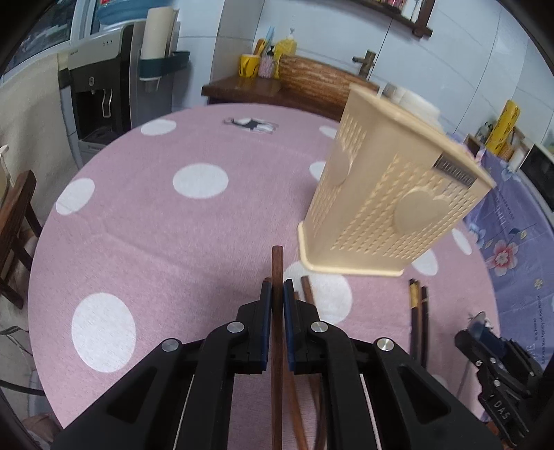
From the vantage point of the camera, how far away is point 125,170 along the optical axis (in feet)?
0.745

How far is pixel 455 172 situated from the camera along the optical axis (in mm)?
102

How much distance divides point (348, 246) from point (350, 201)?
0.176ft

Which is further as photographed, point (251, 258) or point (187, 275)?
point (251, 258)

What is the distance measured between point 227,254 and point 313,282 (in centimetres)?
8.4

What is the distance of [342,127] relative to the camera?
0.140 metres

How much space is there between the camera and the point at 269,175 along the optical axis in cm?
28.1

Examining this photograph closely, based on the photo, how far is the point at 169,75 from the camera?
53.5 centimetres

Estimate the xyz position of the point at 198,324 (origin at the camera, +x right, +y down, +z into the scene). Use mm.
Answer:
(-61, 70, 144)

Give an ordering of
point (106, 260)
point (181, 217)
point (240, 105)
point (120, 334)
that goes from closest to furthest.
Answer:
point (120, 334) < point (106, 260) < point (181, 217) < point (240, 105)

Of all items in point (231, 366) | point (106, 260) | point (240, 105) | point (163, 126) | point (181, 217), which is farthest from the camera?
point (240, 105)

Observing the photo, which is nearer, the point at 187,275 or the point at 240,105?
the point at 187,275

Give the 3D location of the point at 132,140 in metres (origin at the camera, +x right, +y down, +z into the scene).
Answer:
(-0.248, -0.158, 0.276)

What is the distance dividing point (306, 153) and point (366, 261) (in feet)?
0.755

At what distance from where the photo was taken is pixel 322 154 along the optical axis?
0.360 m

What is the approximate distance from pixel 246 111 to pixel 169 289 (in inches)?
16.63

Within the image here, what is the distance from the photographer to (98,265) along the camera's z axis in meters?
0.144

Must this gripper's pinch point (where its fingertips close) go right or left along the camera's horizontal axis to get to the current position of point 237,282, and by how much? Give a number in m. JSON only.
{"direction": "left", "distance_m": 0.034}

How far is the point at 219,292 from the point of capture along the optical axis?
0.165 metres

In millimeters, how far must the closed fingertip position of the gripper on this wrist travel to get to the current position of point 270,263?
65

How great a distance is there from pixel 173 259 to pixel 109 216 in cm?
10.0

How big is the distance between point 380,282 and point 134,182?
31.5cm

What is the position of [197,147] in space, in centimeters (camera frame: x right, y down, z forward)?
(-12.2, -12.9, 29.0)

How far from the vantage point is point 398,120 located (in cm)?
8.3

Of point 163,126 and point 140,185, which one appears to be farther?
point 163,126

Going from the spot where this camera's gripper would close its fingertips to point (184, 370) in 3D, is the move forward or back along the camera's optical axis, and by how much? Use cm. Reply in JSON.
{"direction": "back", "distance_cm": 7.3}

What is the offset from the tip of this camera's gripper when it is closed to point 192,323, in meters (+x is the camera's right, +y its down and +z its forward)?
(-0.065, 0.035, 0.012)
